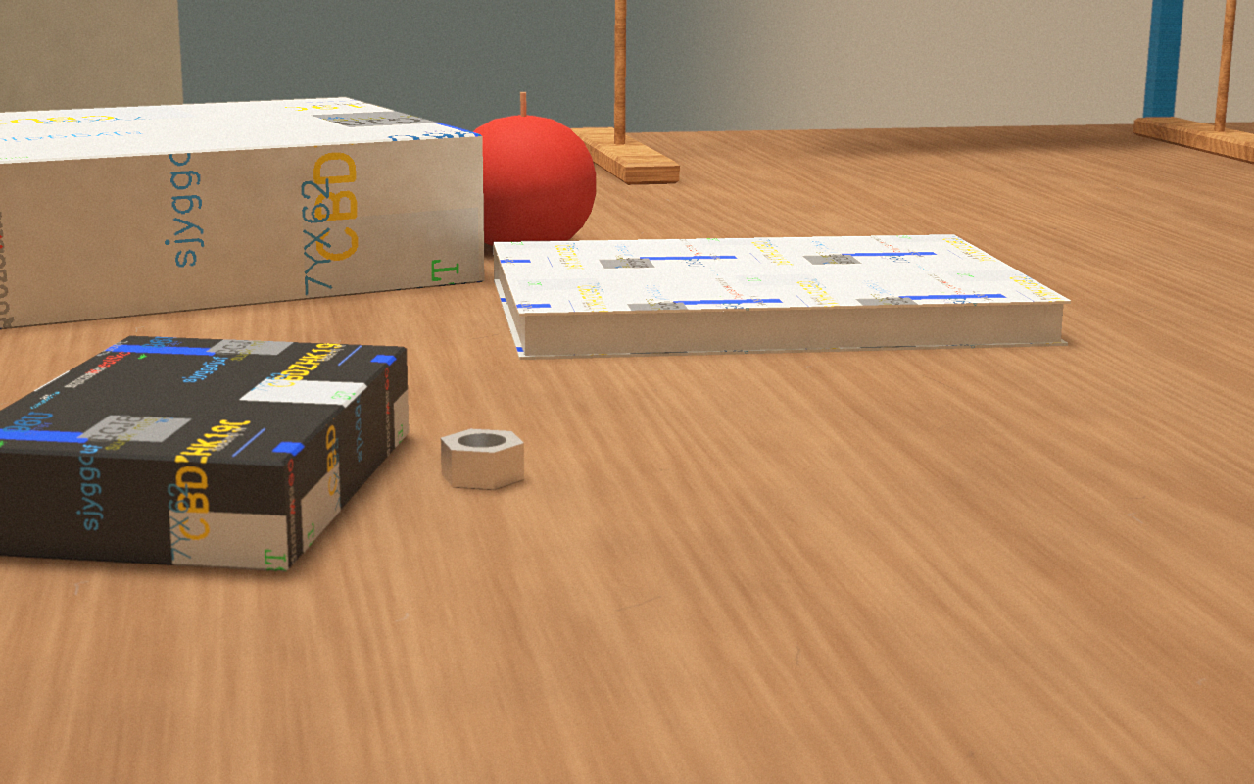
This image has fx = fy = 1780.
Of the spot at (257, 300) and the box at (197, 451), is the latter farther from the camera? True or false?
false
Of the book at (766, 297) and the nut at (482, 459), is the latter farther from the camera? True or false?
false
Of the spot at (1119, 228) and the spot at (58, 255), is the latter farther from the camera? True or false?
false
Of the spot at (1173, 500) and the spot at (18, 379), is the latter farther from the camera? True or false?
true
